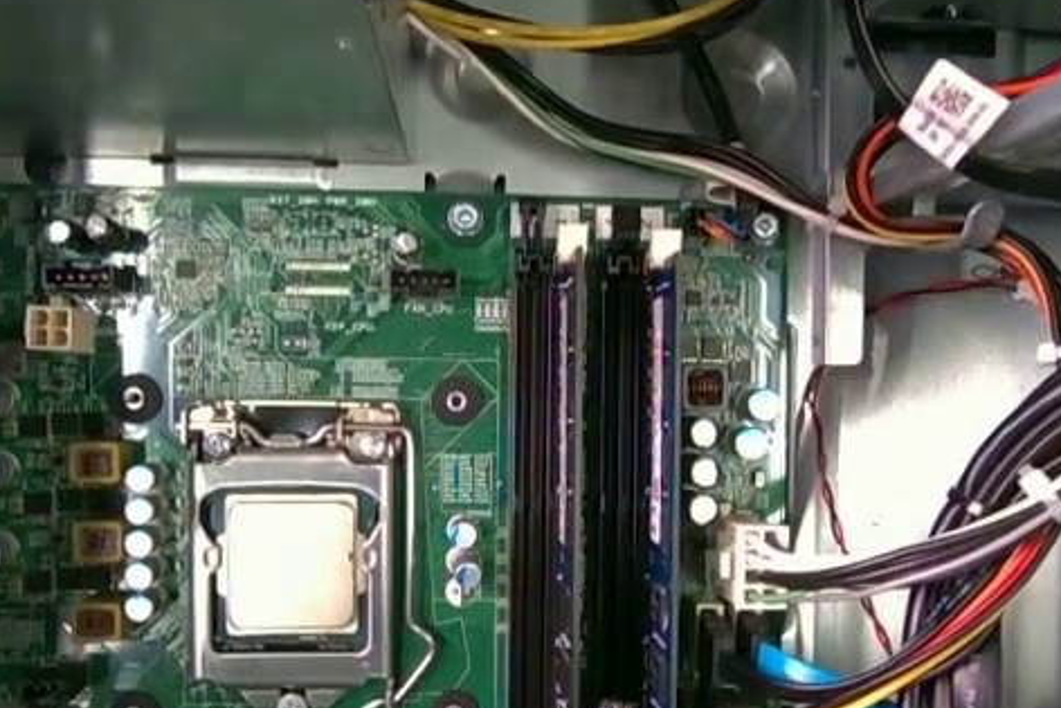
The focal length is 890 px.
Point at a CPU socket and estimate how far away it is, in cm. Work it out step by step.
Location: (300, 495)
Edges: (297, 405), (297, 688)
Apparent size = 688 - 405 = 283 px
Real size: about 6.6 cm
Depth = focal length * real size / apparent size = 890 * 6.6 / 283 = 20.8 cm
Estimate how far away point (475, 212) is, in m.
0.211
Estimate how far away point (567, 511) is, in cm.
20.9
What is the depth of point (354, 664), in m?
0.208
